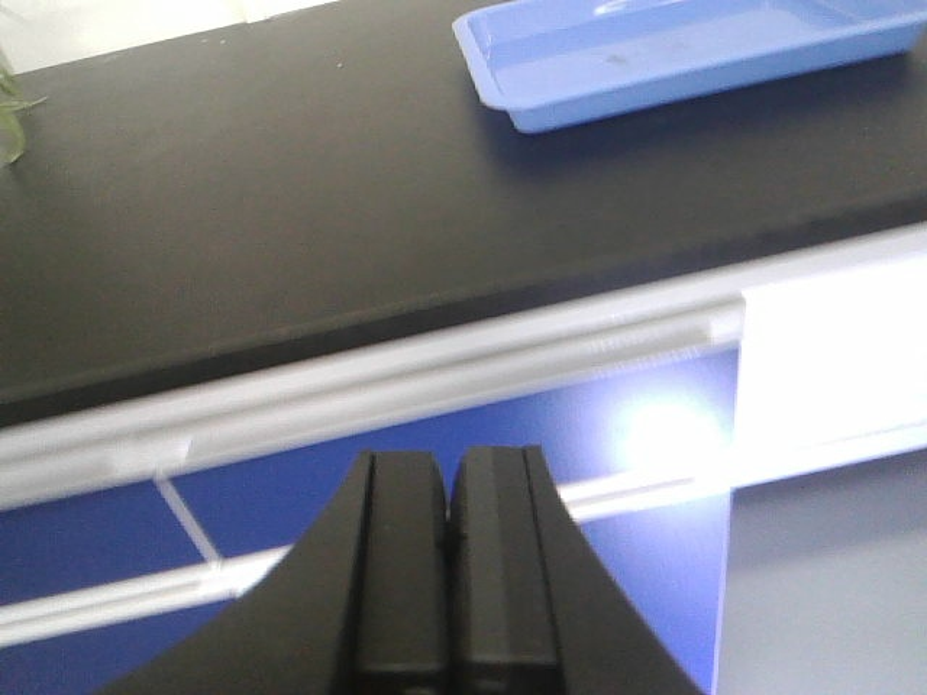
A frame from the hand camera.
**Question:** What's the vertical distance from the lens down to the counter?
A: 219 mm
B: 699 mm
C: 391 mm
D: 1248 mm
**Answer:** A: 219 mm

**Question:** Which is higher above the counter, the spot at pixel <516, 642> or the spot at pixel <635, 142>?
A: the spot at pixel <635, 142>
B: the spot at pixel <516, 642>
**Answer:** B: the spot at pixel <516, 642>

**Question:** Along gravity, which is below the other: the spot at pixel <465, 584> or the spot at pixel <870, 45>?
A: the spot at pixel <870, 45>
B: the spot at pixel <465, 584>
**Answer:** A: the spot at pixel <870, 45>

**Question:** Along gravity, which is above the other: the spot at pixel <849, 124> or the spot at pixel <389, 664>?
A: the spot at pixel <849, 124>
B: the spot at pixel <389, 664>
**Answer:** B: the spot at pixel <389, 664>

